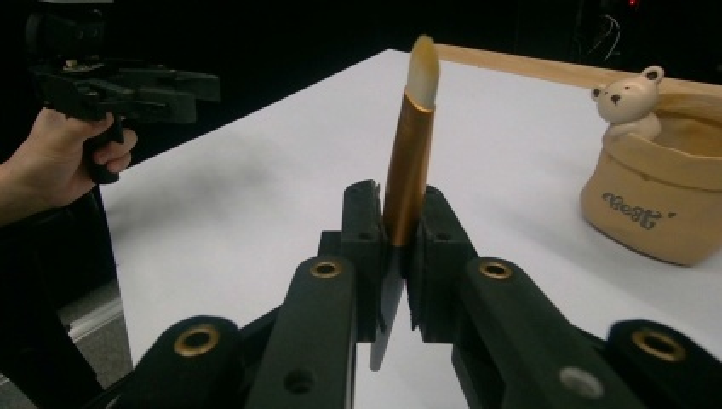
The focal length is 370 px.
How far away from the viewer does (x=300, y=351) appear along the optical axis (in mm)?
54

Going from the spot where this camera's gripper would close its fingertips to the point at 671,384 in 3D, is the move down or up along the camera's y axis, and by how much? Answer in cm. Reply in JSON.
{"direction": "down", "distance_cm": 1.6}

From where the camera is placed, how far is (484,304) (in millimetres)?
65

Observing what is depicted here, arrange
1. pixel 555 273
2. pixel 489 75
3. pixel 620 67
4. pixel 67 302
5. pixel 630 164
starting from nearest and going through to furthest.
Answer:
pixel 630 164, pixel 555 273, pixel 489 75, pixel 67 302, pixel 620 67

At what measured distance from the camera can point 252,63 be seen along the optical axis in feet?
3.359

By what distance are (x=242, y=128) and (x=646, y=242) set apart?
0.470 meters

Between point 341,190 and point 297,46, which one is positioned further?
point 297,46

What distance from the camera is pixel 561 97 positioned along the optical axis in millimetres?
400

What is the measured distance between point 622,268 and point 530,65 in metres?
0.390

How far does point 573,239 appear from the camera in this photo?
252mm

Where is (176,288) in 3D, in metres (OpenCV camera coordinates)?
(-0.149, 0.068, 0.300)

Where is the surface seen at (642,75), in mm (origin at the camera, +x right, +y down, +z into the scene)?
(151, -69, 196)

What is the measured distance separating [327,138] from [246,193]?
0.119 m

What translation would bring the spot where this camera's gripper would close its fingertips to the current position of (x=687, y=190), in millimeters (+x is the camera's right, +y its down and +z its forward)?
(159, -16, 76)

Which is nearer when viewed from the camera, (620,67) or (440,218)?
(440,218)

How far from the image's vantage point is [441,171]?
0.344m

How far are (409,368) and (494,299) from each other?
164 mm

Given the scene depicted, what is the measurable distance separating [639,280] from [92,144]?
42.9 centimetres

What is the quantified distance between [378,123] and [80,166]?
0.306 metres

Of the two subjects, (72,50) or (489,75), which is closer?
(72,50)

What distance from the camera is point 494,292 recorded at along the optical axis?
0.066 m

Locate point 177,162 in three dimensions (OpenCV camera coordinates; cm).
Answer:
(-23.7, -5.6, 48.1)

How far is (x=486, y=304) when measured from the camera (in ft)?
0.212

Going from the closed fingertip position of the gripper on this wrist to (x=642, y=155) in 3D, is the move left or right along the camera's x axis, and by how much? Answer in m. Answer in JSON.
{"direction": "right", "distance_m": 0.144}

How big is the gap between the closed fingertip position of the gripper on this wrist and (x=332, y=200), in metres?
0.238

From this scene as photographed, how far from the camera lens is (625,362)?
0.056 meters

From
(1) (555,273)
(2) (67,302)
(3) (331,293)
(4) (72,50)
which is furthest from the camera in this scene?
(2) (67,302)
